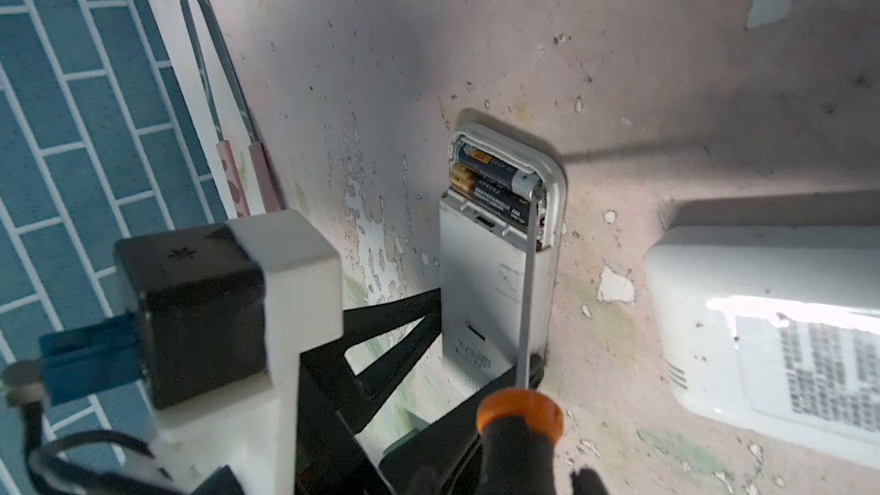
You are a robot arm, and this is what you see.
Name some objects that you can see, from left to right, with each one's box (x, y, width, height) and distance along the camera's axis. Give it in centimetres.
battery: [450, 164, 79, 68]; 19.0 cm
battery: [454, 141, 86, 59]; 17.7 cm

